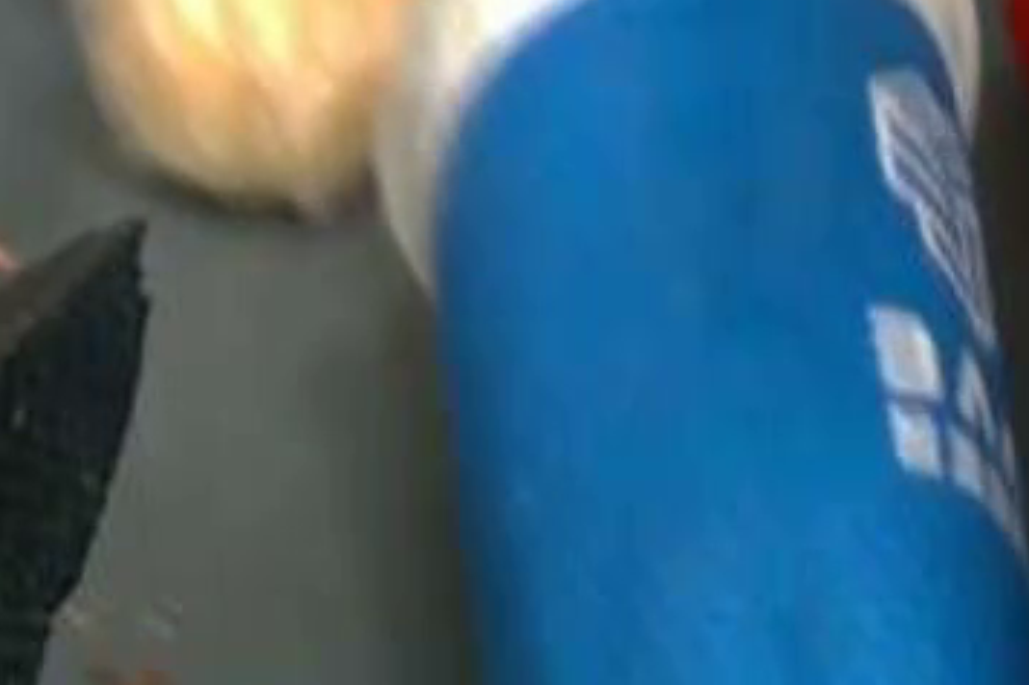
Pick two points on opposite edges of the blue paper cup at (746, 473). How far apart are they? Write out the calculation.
Real size ≈ 6.5 cm
Edges: (460, 506), (1012, 444)
Apparent size = √((1012 - 460)² + (506 - 444)²) = 555 px
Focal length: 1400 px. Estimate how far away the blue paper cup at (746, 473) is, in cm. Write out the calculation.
Distance = focal length · real size / apparent size = 1400 · 6.5 / 555 = 16.4 cm
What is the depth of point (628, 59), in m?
0.176
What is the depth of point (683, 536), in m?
0.146
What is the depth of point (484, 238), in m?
0.181
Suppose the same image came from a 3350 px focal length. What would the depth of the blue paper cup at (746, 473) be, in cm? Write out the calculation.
Distance = focal length · real size / apparent size = 3350 · 6.5 / 555 = 39.2 cm
